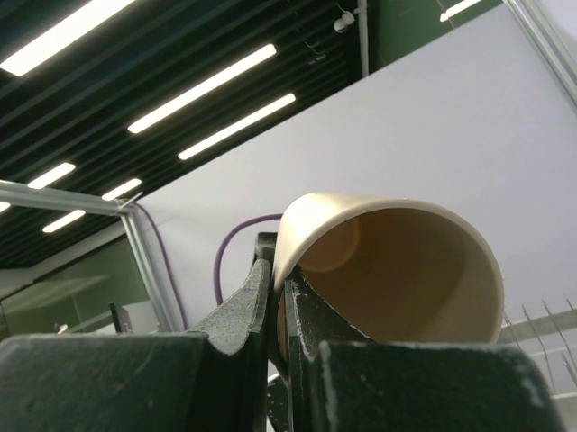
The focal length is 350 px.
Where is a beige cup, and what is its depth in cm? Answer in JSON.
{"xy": [403, 267], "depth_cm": 17.8}
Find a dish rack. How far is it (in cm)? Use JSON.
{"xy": [545, 335], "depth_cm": 53.7}
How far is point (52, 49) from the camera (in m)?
1.626
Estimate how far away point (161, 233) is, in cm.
91.2
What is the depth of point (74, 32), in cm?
159.7
